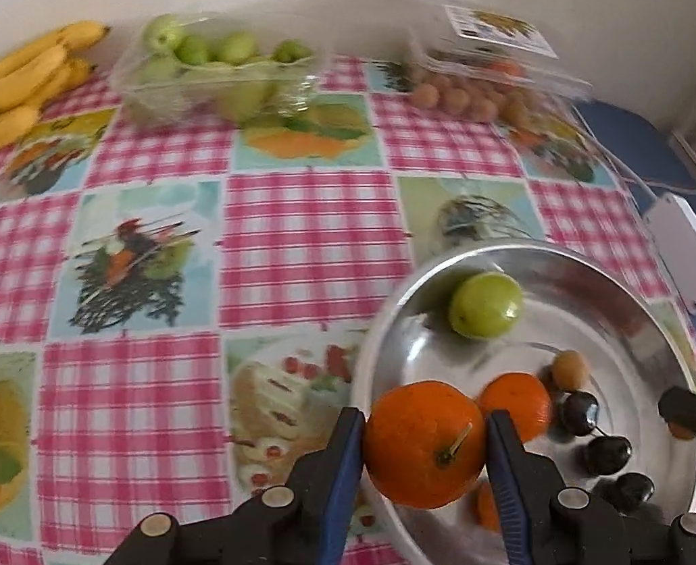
<question>How far would I have to move to get from the steel bowl seen at (616, 301) to the orange tangerine seen at (424, 446) in a straight line in inches?</question>
<answer>9.0 inches</answer>
<question>If you measured straight from the point at (424, 401) to the point at (634, 379) with a ruler, what would you get in inches?</question>
<answer>9.0 inches</answer>
<question>Report the depth value at the point at (424, 401). In inches, please.</question>
<answer>4.1 inches</answer>
<question>Estimate depth: the steel bowl seen at (616, 301). In inches, please.</question>
<answer>9.8 inches</answer>
<question>Tell me the distance from the viewpoint to the orange tangerine seen at (424, 446). In inches, please.</question>
<answer>3.9 inches</answer>
<question>How far is the point at (495, 244) from me, looking through this camera in inches?</question>
<answer>9.8 inches</answer>
<question>So how far away from us is the point at (107, 383) in this picture in inches?</question>
<answer>8.2 inches</answer>
<question>Range to the point at (691, 104) in inches?</question>
<answer>18.1 inches</answer>
